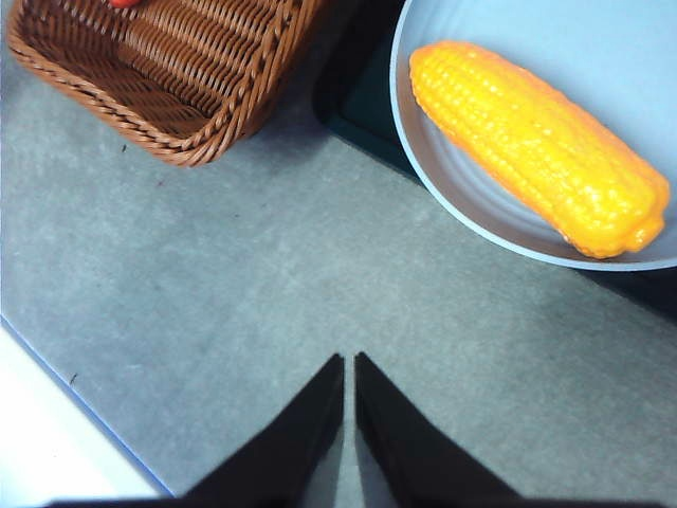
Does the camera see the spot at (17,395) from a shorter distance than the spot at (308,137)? nope
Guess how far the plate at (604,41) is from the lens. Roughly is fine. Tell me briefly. Around 236 mm.
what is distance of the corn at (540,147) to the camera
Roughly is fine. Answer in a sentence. The depth is 199 mm.
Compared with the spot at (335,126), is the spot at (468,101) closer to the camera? yep
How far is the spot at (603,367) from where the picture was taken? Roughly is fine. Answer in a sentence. I'd say 219 mm.
